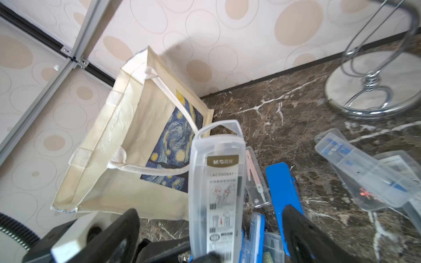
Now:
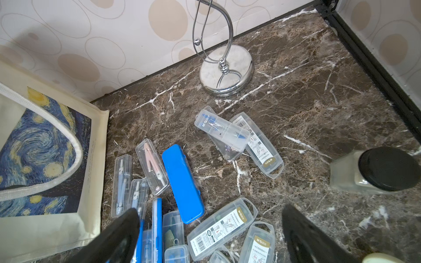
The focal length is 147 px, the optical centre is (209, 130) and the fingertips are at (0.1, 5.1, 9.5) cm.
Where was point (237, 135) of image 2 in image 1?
[391, 184]
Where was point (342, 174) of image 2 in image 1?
out of view
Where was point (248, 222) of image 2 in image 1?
out of view
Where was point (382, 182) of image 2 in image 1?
out of view
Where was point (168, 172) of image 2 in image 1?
[270, 189]
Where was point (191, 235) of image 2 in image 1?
out of view
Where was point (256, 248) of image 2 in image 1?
out of view
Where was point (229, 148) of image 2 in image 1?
[367, 194]
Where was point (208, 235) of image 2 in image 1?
out of view
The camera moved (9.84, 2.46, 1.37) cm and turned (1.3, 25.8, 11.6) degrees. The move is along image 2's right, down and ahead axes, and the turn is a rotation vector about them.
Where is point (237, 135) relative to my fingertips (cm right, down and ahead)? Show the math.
In image 1: (391, 184)
Lens distortion: small
With the camera's turn undone = (391, 184) rotated by (-1.3, -25.8, -11.6) degrees = (284, 150)
Shift in x = 284 − 237 = 47 px
Pixels from centre = 284 − 209 = 75 px
Depth = (focal length × move right − pixels from centre × move ahead) ÷ shift = (147 × 9.84 − 75 × 1.37) ÷ 47 = (1446.48 − 102.75) ÷ 47 = 1343.73 ÷ 47 = 28.6 cm
Right of the camera = (x − centre x) × depth ÷ focal length = (237 − 209) × 28.6 ÷ 147 = 5.4 cm
Down from the camera = (y − centre y) × depth ÷ focal length = (135 − 130) × 28.6 ÷ 147 = 1.0 cm
Offset = (right, down, depth) − fingertips = (5.4, 1.0, 28.6) − (0.1, 5.1, 9.5) = (5.3, -4.1, 19.1) cm
Between the fingers? no
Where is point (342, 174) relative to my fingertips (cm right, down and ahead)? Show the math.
In image 1: out of view, so can't triangulate
Depth ≈ 20.3 cm
Right of the camera ≈ 18.3 cm
Down from the camera ≈ 5.7 cm
Offset = (right, down, depth) − fingertips = (18.3, 5.7, 20.3) − (0.1, 5.1, 9.5) = (18.2, 0.6, 10.8) cm
Between the fingers? no
